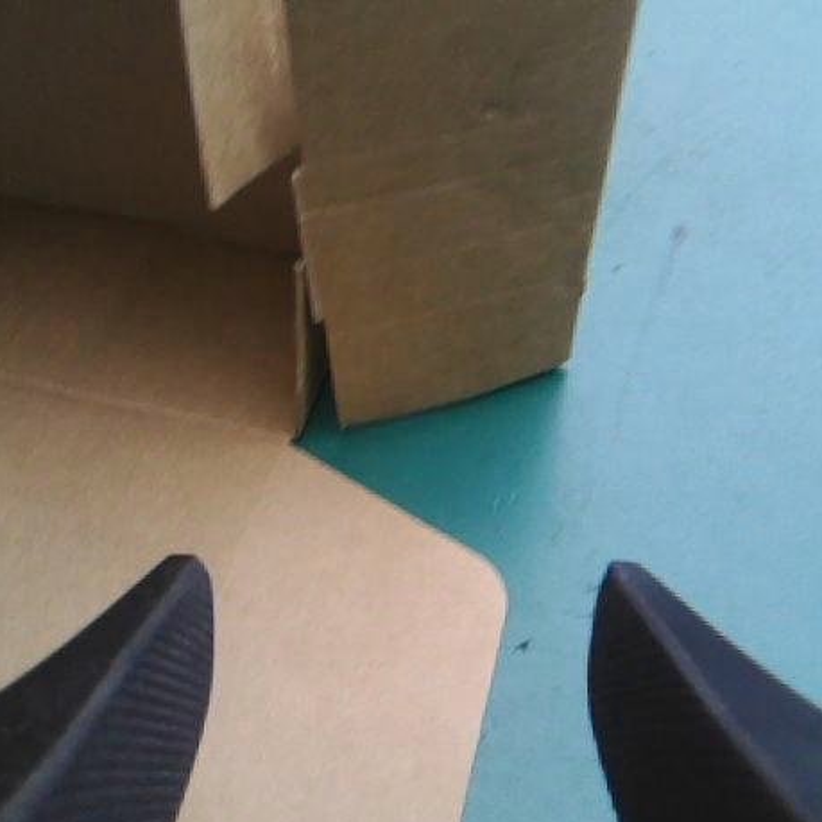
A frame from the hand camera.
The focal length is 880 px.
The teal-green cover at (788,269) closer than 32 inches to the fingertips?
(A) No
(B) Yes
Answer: B
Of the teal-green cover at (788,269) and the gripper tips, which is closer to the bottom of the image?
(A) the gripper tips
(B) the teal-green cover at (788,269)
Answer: A
